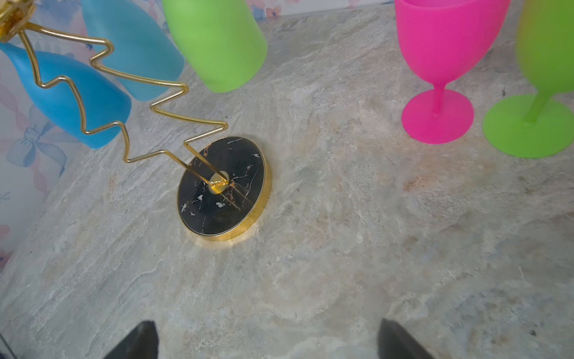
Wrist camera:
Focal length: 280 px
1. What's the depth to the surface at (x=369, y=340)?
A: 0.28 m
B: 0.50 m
A
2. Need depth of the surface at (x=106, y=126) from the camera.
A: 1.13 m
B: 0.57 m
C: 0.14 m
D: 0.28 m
D
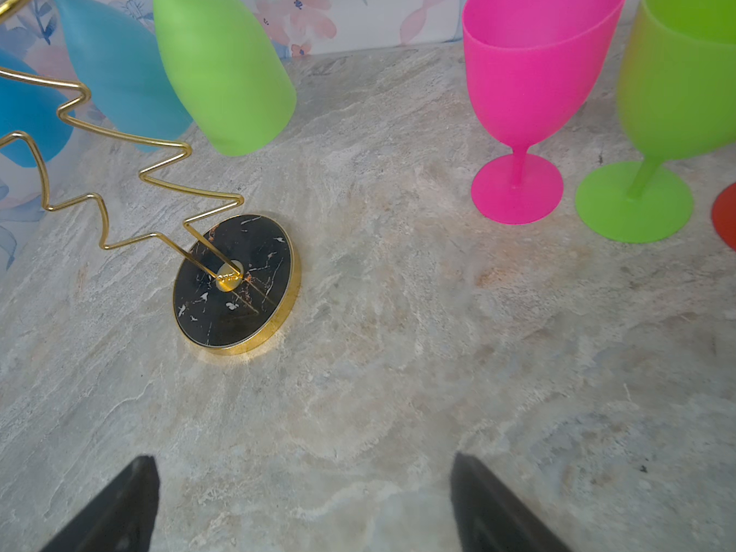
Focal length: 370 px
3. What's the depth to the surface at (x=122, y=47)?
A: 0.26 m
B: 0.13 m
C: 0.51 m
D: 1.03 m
A
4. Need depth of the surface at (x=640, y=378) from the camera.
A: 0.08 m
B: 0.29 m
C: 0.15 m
B
